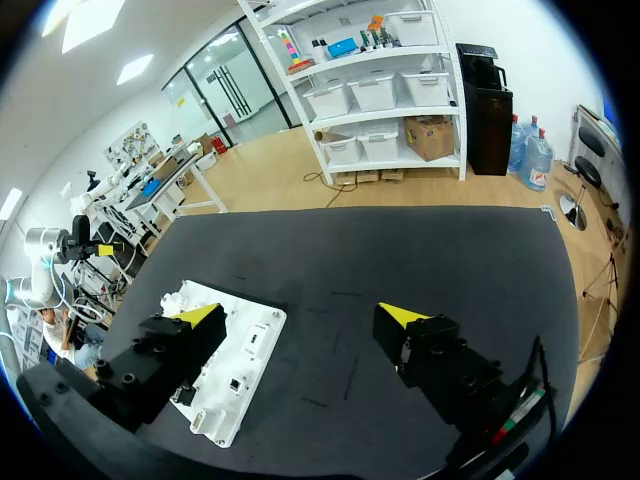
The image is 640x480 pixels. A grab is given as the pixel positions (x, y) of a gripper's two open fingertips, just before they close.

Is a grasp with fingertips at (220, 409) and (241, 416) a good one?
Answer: No

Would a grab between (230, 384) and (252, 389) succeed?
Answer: Yes

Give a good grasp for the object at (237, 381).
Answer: [[234, 368], [249, 405]]

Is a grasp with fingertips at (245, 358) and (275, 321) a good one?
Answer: Yes

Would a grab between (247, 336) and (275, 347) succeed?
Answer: Yes

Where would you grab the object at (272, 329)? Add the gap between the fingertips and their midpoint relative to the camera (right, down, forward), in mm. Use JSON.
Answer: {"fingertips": [[240, 335], [284, 348]], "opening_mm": 81, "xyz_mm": [-70, 156, 273]}

